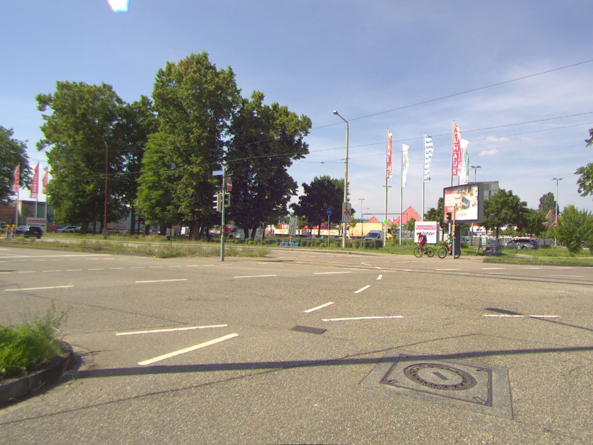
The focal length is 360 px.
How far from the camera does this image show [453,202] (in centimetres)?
2873

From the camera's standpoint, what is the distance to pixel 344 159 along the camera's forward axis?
31.1 metres

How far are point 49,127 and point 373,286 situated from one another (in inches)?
2289

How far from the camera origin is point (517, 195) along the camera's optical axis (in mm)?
44115

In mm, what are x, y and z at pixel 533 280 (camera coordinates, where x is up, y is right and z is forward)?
(-1787, 7654, 11517)

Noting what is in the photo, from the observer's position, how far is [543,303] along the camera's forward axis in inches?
298

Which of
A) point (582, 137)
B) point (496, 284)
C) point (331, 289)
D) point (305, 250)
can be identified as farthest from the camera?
point (582, 137)

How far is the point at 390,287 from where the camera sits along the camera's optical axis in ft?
29.8

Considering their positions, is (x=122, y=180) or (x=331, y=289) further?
(x=122, y=180)

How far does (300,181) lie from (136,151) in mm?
26532

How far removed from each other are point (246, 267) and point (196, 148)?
3090 centimetres

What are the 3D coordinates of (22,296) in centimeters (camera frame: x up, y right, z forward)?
(-150, -575, 783)

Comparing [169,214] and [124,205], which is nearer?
[169,214]

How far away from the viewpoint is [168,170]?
142ft

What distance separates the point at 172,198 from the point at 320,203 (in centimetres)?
2014

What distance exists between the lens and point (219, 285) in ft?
30.3

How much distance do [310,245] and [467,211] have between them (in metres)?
12.6

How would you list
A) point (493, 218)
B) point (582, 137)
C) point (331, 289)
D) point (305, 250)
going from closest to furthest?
point (331, 289) → point (305, 250) → point (582, 137) → point (493, 218)

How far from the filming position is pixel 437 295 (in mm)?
8310

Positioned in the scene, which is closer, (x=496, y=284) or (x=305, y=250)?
(x=496, y=284)

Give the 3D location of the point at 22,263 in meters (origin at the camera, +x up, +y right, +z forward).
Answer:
(-1.53, -10.60, 14.44)

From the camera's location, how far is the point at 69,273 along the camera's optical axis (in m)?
11.9

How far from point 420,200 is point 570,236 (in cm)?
1585
